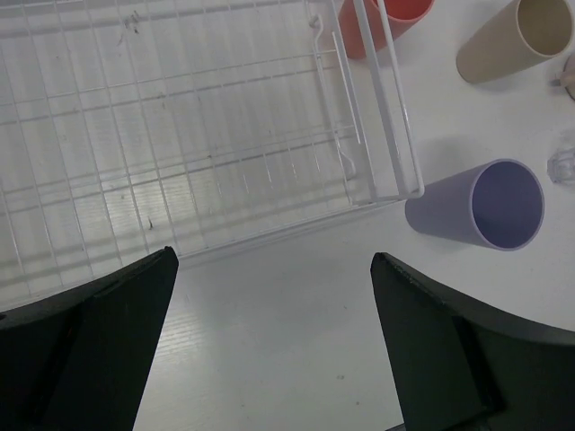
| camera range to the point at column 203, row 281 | 38.4 centimetres |
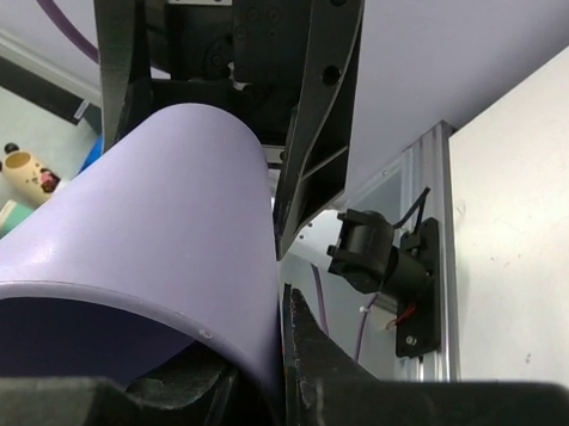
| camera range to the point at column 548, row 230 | 49.3 centimetres |
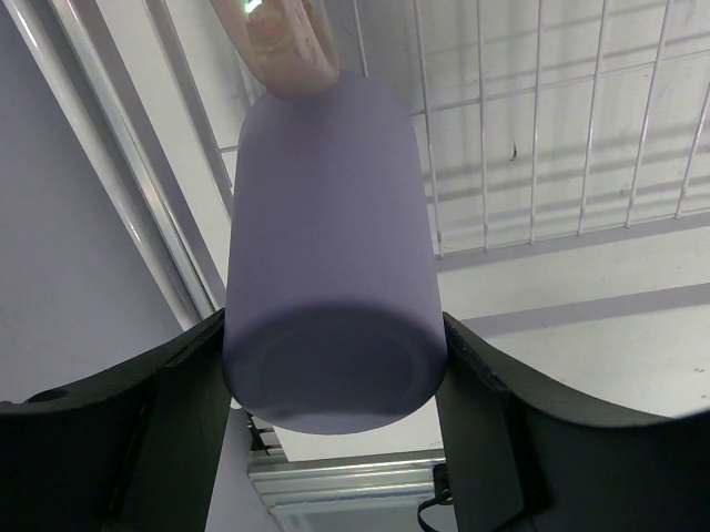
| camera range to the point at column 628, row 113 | 25.1 centimetres |
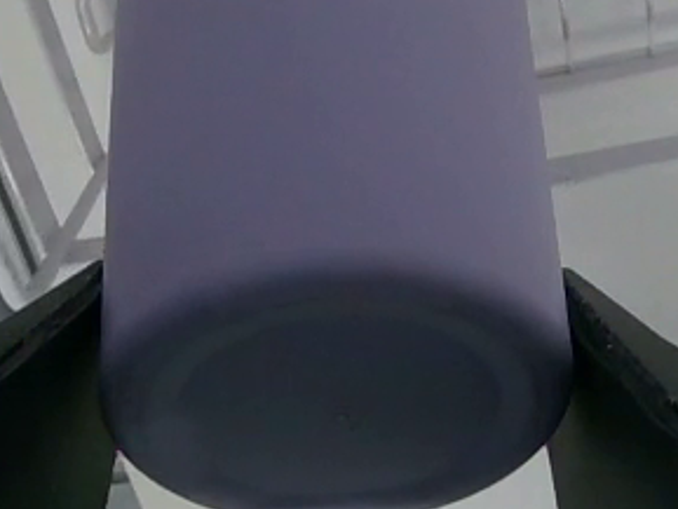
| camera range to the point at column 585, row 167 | 24.9 centimetres |
